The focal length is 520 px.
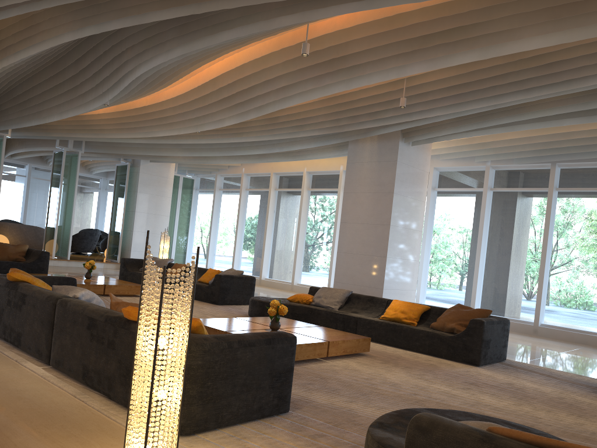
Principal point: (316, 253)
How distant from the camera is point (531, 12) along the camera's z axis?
5136 millimetres

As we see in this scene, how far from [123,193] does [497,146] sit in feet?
37.6

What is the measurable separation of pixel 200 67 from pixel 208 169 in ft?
30.3

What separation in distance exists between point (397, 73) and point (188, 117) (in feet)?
18.4

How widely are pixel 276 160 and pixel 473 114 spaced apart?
6.36m

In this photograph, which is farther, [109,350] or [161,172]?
[161,172]

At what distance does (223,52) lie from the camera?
7.60m

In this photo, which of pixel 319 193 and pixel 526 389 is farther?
pixel 319 193

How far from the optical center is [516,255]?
11021 millimetres

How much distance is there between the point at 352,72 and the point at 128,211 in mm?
11697

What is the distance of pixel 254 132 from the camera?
37.2 ft

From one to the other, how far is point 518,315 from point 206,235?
1109 cm

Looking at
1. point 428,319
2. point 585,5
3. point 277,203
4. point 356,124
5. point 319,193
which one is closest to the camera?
point 585,5

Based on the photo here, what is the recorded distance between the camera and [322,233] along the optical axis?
48.1 feet

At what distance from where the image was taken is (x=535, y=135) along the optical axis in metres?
9.77

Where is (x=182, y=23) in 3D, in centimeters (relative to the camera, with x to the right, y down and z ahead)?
(-162, -277, 623)

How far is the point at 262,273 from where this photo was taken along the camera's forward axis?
624 inches

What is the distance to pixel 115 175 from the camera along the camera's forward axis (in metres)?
17.0

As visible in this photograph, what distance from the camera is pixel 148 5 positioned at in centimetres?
562

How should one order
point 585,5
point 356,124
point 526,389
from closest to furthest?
point 585,5
point 526,389
point 356,124

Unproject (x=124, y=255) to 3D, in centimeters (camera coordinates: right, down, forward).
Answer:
(-616, 6, 1660)

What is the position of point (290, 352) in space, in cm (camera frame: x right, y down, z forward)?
(-18, 69, 363)

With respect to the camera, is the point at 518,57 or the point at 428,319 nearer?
the point at 518,57
